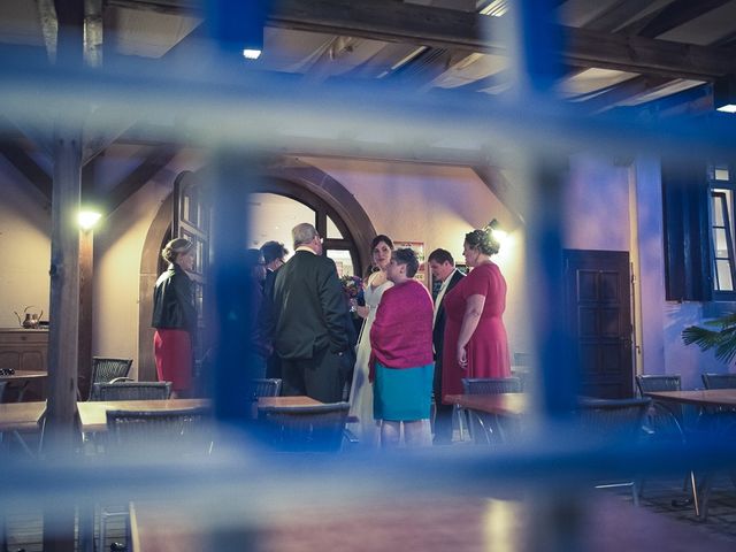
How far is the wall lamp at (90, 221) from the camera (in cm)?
687.9
